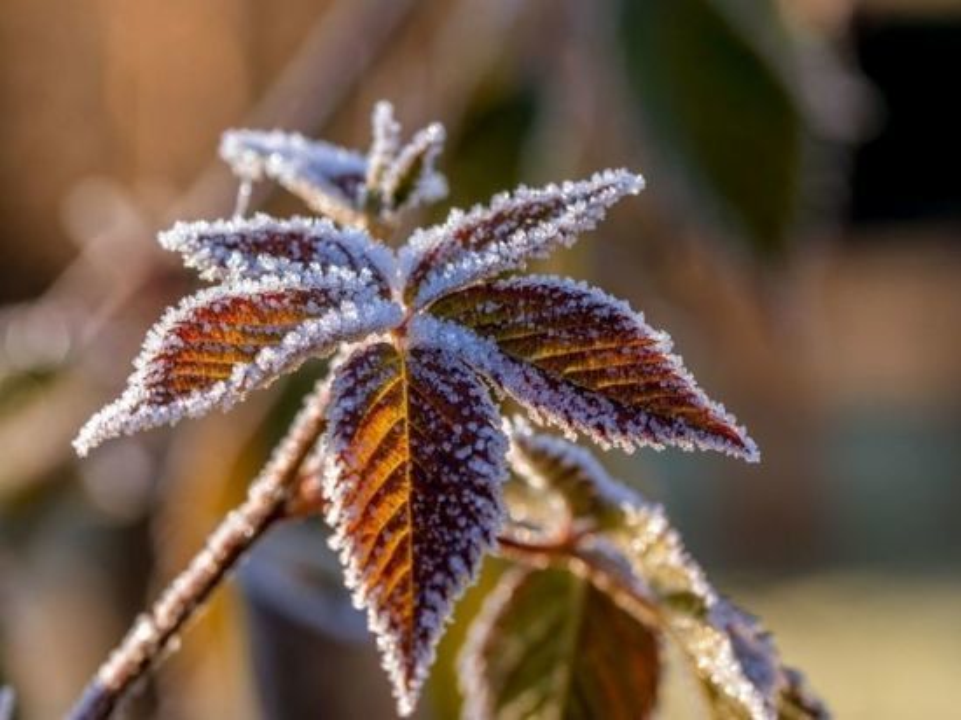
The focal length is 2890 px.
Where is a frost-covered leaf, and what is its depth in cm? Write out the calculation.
Position in the image: (586, 364)
Edges: (442, 297), (757, 455)
Size in the image = √((757 - 442)² + (455 - 297)²) = 352 px
Real size ≈ 4.8 cm
Distance from the camera = focal length · real size / size in the image = 2890 · 4.8 / 352 = 39.4 cm
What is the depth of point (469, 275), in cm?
40.0
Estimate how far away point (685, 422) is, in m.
0.386
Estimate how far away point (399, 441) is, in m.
0.399
